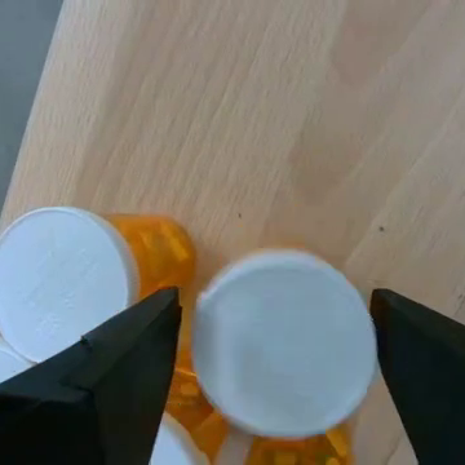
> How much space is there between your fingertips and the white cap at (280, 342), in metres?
0.019 metres
